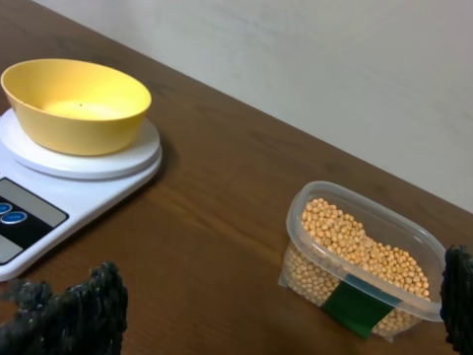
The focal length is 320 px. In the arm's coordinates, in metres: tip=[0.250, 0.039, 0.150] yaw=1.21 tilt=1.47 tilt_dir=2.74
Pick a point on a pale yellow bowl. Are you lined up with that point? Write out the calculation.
Pale yellow bowl: pixel (79, 103)
Where the gripper would land if lowered vertically: below the image
Offset right in the image ≈ -0.187 m
Offset up in the image ≈ 0.265 m
Image right, in the arm's axes = (cos(yaw), sin(yaw)) = (cos(1.21), sin(1.21)) = (0.353, 0.936)
Image up, in the arm's axes = (-sin(yaw), cos(yaw)) = (-0.936, 0.353)
Move = offset right × image right + offset up × image up = -0.187 × (0.353, 0.936) + 0.265 × (-0.936, 0.353) = (-0.314, -0.081) m
New position = tip + move = (0.250, 0.039) + (-0.314, -0.081) = (-0.064, -0.042) m
Distance to move = √((-0.314)² + (-0.081)²) = 0.324 m
Lined up (within 0.02 m)? 0.324 ≥ 0.02, so no
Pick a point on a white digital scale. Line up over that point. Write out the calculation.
White digital scale: pixel (37, 191)
Where the gripper would land if lowered vertically: below the image
Offset right in the image ≈ -0.160 m
Offset up in the image ≈ 0.153 m
Image right, in the arm's axes = (cos(yaw), sin(yaw)) = (cos(1.21), sin(1.21)) = (0.353, 0.936)
Image up, in the arm's axes = (-sin(yaw), cos(yaw)) = (-0.936, 0.353)
Move = offset right × image right + offset up × image up = -0.160 × (0.353, 0.936) + 0.153 × (-0.936, 0.353) = (-0.200, -0.096) m
New position = tip + move = (0.250, 0.039) + (-0.200, -0.096) = (0.050, -0.057) m
Distance to move = √((-0.200)² + (-0.096)²) = 0.222 m
Already lined up (within 0.02 m)? 0.222 ≥ 0.02, so no
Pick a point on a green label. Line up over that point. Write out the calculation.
Green label: pixel (358, 310)
Where the gripper would land if lowered vertically: below the image
Offset right in the image ≈ 0.118 m
Offset up in the image ≈ 0.107 m
Image right, in the arm's axes = (cos(yaw), sin(yaw)) = (cos(1.21), sin(1.21)) = (0.353, 0.936)
Image up, in the arm's axes = (-sin(yaw), cos(yaw)) = (-0.936, 0.353)
Move = offset right × image right + offset up × image up = 0.118 × (0.353, 0.936) + 0.107 × (-0.936, 0.353) = (-0.058, 0.148) m
New position = tip + move = (0.250, 0.039) + (-0.058, 0.148) = (0.192, 0.187) m
Distance to move = √((-0.058)² + 0.148²) = 0.159 m
Already lined up (within 0.02 m)? 0.159 ≥ 0.02, so no
